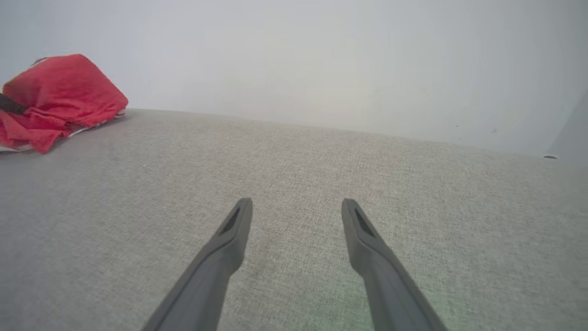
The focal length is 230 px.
Question: How far is the pale wall at x=321, y=60 from me, looking through this camera in centimetres?
Answer: 44.4

Question: i need the depth for the point at x=505, y=32
(Unit: centimetres)
Answer: 32.8

Question: how far the garment at x=60, y=92 from the pale wall at x=321, y=60
(Unit: centimetres)
Answer: 41.6

Question: I'm checking: the point at x=362, y=159 further than 10 cm from the camera?
Answer: yes

Question: Compute the depth of the point at x=49, y=304 in camera coordinates. (Unit: centimetres)
Answer: 12.1

Question: Give the depth of the garment at x=60, y=92 relative to the camera. (Unit: centimetres)
Answer: 29.8

Question: Estimate the distance from the camera to the point at x=288, y=225. (Unit: centimetres)
Answer: 15.5

